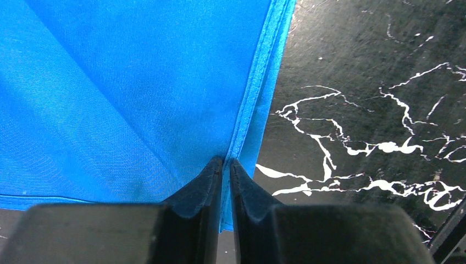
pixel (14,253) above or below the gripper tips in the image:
below
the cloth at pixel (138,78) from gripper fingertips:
71 mm
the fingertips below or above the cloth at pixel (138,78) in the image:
below
